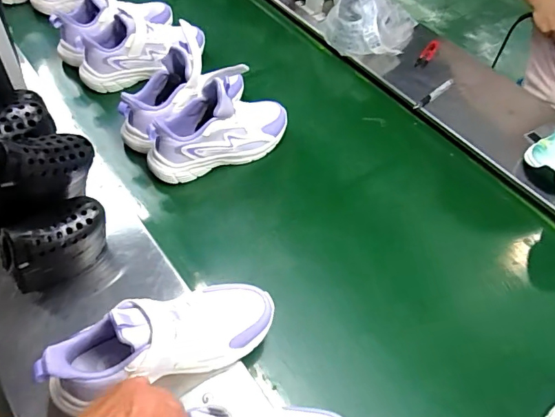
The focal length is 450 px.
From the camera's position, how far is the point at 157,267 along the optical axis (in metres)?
0.632

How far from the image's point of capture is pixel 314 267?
26.44 inches

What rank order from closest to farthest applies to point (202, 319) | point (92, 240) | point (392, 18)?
point (202, 319), point (92, 240), point (392, 18)

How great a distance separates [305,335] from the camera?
0.622 meters

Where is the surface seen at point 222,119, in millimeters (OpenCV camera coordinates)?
(-86, -140, 710)

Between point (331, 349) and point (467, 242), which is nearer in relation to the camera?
point (331, 349)

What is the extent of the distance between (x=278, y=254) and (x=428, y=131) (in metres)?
0.408

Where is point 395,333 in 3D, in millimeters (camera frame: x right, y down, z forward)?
(160, 170, 631)

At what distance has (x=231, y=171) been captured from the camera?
0.781 m

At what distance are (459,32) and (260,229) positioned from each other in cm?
211.4

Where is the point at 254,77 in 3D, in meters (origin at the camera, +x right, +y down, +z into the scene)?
(-0.047, -0.268, 0.917)

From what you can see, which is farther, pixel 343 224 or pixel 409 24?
pixel 409 24

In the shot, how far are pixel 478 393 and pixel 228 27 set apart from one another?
104.4 centimetres

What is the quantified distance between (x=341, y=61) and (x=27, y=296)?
75.9 centimetres

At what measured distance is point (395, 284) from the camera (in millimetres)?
670

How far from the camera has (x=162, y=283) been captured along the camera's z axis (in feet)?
2.010

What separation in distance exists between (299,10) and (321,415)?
0.899 m

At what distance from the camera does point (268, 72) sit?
0.911 meters

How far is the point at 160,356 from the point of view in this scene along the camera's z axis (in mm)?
470

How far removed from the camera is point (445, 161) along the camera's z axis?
0.837 meters

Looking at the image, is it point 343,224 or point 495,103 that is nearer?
point 343,224

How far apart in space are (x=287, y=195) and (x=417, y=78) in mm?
407

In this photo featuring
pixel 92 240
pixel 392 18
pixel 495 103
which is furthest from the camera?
pixel 495 103
